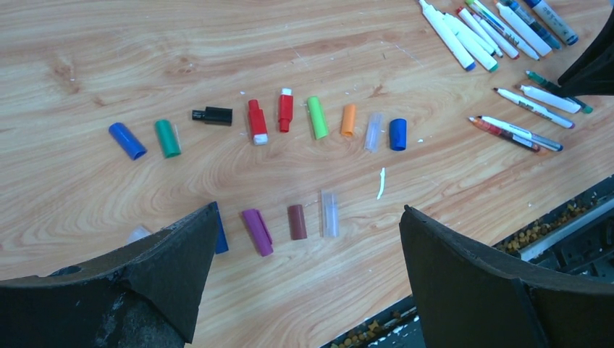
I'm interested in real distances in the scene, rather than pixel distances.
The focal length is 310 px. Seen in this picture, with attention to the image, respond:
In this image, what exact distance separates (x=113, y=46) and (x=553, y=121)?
1.686ft

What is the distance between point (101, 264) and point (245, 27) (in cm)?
28.2

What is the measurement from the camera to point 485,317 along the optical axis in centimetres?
7.8

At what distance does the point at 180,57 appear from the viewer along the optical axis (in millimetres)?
279

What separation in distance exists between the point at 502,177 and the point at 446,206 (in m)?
0.094

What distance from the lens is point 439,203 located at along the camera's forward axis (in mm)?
334

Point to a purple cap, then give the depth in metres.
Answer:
(257, 232), 0.261 metres

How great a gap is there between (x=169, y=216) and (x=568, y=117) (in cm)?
51.5

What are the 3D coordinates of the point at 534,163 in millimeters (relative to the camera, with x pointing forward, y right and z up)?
(390, 279, 17)

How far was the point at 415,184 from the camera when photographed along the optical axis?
329mm

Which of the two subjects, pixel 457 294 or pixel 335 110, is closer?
pixel 457 294

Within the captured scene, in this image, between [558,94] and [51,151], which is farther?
[558,94]

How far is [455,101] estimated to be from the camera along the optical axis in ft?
1.212

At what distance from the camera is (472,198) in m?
0.349

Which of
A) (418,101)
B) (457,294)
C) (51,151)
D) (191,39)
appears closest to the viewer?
(457,294)

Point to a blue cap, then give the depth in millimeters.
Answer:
(127,140), 245 millimeters

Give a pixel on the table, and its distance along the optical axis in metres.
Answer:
[87, 43], 0.258 metres

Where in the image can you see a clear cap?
(329, 214)

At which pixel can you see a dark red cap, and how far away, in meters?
(297,221), 0.276 meters

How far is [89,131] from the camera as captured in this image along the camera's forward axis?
0.805 ft

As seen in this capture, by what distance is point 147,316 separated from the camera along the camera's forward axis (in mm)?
84

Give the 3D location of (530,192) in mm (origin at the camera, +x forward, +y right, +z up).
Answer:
(378, 265, -19)
